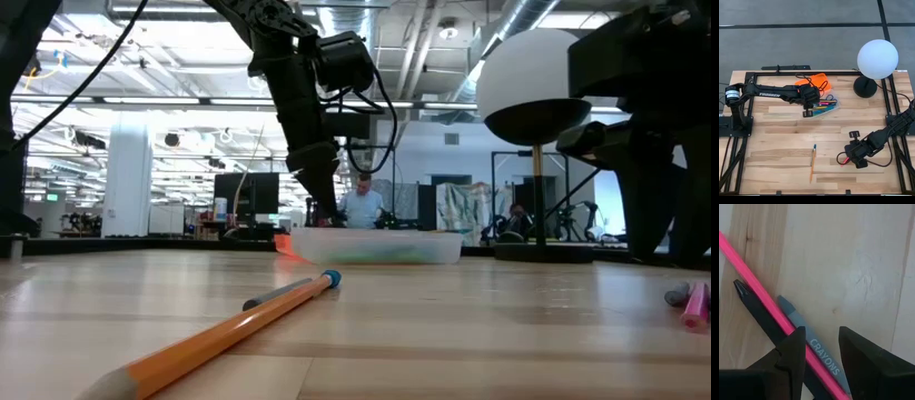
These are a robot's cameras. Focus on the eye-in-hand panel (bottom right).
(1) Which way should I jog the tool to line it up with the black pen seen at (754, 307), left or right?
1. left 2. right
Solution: 1.
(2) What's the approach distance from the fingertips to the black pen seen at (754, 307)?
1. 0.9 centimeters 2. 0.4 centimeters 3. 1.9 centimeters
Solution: 3.
